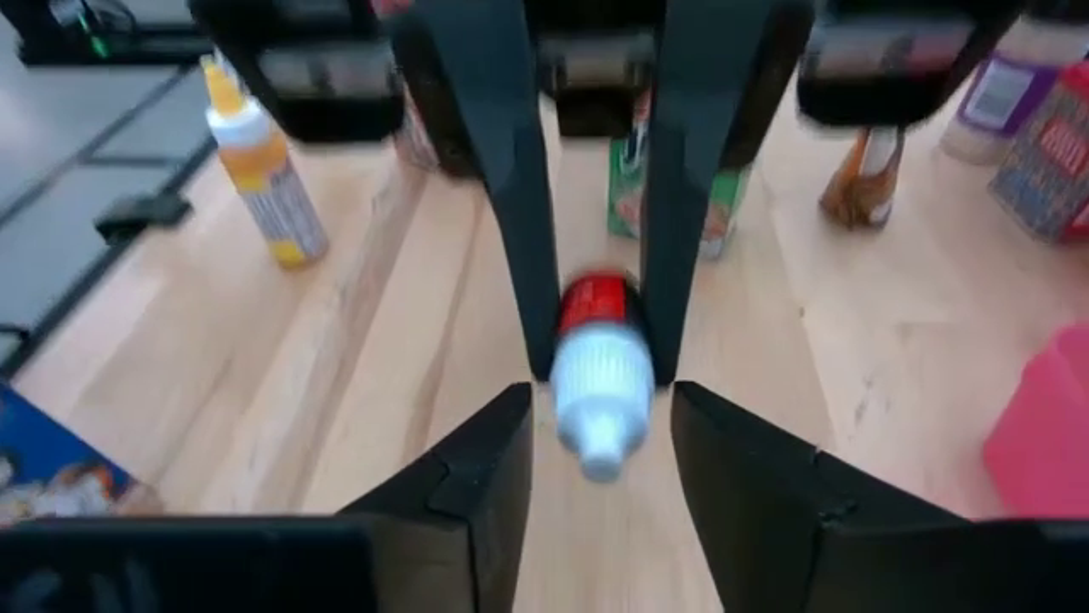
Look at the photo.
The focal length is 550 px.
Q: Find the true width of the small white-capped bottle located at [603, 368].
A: ~1.7 centimetres.
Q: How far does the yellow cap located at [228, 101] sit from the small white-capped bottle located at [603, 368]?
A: ~27.8 centimetres.
